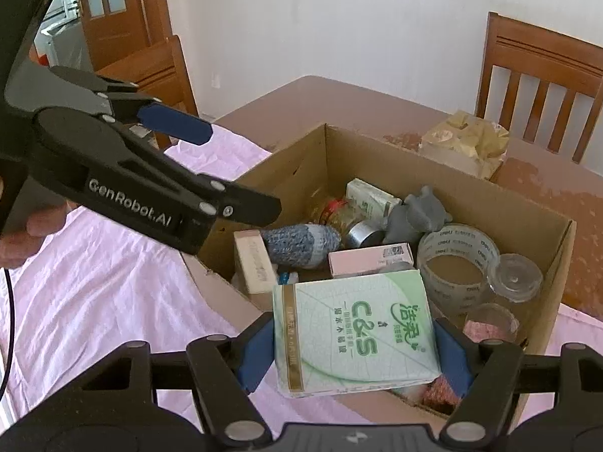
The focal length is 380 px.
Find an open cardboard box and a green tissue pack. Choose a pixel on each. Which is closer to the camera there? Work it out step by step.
Open cardboard box: pixel (566, 253), depth ≈ 27.7 cm
Green tissue pack: pixel (357, 336), depth ≈ 12.5 cm
Comparison: 12.5 < 27.7
Closer to the camera: green tissue pack
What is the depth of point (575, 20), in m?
0.773
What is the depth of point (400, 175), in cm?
38.9
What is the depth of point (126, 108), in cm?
18.3
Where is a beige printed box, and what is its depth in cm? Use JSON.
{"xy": [253, 261], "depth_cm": 30.3}
